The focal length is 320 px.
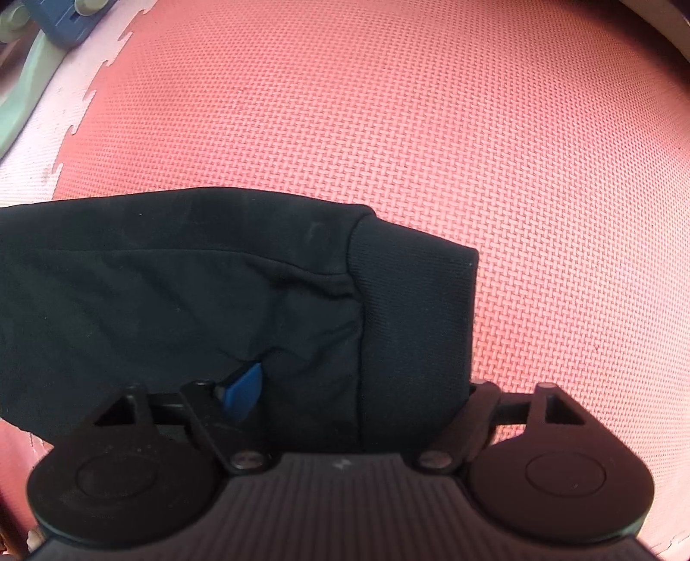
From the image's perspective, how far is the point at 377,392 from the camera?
133 mm

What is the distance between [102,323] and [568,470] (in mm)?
220

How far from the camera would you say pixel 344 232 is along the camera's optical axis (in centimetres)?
13.4

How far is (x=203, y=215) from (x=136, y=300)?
0.062m

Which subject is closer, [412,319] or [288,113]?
[412,319]

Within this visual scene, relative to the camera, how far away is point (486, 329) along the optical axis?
16.8 centimetres

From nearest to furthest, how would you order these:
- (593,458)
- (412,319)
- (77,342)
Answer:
(593,458)
(412,319)
(77,342)

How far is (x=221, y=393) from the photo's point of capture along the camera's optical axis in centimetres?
9.4

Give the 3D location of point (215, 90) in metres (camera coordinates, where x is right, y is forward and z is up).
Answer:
(-0.092, 0.189, 0.146)

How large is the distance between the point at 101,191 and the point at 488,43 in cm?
32.2

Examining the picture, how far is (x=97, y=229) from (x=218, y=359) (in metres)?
0.119

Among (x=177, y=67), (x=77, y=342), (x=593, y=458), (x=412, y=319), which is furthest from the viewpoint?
(x=177, y=67)

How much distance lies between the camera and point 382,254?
13.1 centimetres

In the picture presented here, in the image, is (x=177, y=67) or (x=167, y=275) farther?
(x=177, y=67)

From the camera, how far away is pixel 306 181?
0.179m

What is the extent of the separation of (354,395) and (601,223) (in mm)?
192

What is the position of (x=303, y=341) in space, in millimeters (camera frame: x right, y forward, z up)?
(-17, 140, -22)

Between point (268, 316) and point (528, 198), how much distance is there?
164 millimetres

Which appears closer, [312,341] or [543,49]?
[312,341]

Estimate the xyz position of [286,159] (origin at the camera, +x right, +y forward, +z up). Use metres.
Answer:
(-0.034, 0.181, 0.079)

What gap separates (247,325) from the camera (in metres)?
0.145

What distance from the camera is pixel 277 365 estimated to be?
14.2 cm

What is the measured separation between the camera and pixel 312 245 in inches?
5.41
